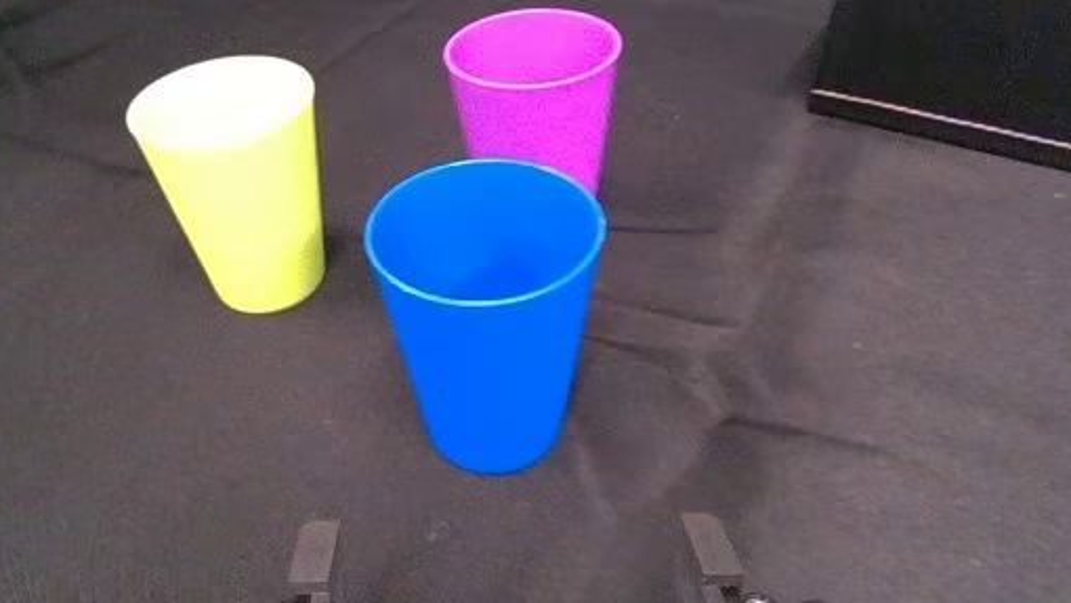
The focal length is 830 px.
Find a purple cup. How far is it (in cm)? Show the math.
Position in the image: (532, 91)
Endpoints: (448, 79), (612, 106)
Apparent size = √((612 - 448)² + (106 - 79)²) = 166 px
Real size ≈ 5.9 cm
Distance = focal length · real size / apparent size = 830 · 5.9 / 166 = 29.5 cm
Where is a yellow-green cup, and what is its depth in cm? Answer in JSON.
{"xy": [236, 209], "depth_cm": 28.1}
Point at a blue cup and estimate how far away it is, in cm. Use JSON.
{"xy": [488, 312], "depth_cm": 19.8}
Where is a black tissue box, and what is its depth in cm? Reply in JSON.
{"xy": [996, 15], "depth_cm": 33.9}
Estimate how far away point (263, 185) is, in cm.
27.9
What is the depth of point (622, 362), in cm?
29.2
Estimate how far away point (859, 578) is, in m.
0.226
